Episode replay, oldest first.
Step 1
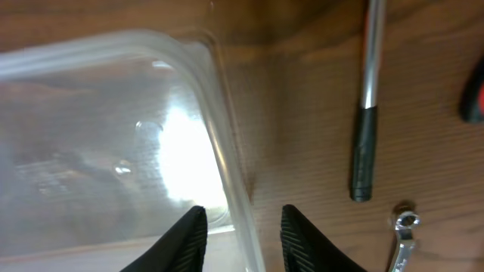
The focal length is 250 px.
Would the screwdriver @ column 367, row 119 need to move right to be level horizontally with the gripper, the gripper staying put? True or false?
false
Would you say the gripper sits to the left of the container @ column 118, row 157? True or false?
false
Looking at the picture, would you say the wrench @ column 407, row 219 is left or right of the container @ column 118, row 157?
right
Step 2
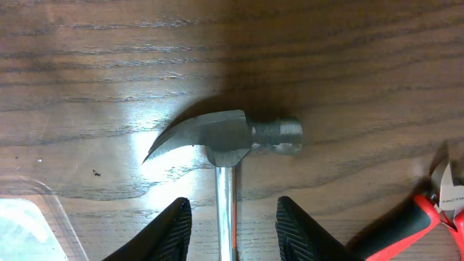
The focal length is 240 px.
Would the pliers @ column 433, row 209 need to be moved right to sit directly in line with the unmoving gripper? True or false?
false
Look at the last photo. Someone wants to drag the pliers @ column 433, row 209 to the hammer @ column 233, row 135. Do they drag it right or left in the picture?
left
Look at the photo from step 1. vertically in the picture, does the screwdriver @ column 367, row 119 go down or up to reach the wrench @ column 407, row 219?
down
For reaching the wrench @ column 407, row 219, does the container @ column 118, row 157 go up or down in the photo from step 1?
down
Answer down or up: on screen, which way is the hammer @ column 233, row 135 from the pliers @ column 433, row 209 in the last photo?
up
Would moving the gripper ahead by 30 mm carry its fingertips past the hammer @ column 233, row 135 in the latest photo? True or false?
true
